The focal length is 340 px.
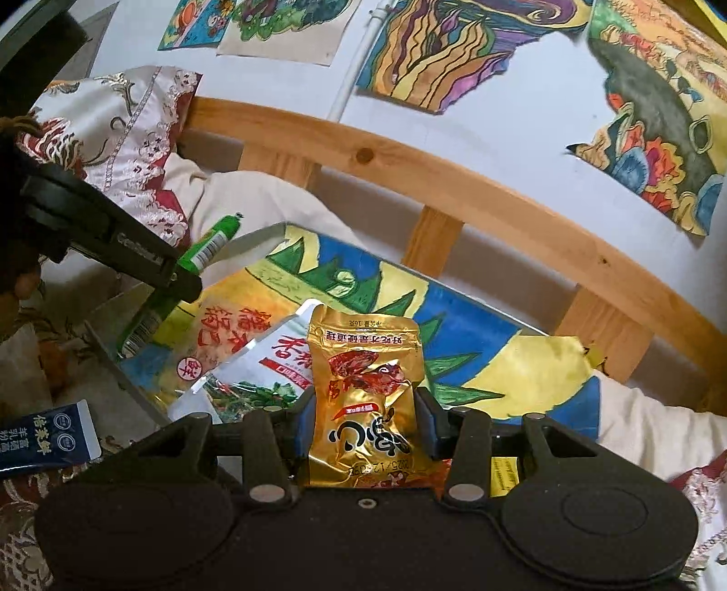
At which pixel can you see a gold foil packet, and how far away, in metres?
[366, 387], 0.146 metres

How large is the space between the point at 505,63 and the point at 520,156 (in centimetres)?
13.0

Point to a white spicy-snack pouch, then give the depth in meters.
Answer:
(268, 364), 0.206 meters

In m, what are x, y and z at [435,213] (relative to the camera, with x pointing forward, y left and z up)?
(0.341, -0.072, 0.105)

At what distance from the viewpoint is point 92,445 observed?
0.132m

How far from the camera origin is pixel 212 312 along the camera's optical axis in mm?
218

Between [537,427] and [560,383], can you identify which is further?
[560,383]

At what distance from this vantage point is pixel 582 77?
28.3 cm

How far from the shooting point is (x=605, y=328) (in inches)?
11.93

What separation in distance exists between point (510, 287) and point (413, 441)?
0.272m

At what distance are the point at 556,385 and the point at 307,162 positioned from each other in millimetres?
359

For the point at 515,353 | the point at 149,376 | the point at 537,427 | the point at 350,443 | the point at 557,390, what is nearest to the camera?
the point at 537,427

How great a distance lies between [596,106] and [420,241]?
11.75 inches

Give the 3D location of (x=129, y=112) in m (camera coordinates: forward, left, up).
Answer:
(0.286, 0.294, 0.249)

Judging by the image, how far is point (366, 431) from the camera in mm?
131

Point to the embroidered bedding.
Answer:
(27, 509)

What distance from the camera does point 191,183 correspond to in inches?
12.94

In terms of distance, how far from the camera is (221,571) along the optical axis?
1.38 inches

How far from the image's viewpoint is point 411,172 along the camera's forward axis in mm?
337

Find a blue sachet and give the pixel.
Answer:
[46,437]

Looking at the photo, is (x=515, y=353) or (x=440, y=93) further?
(x=440, y=93)
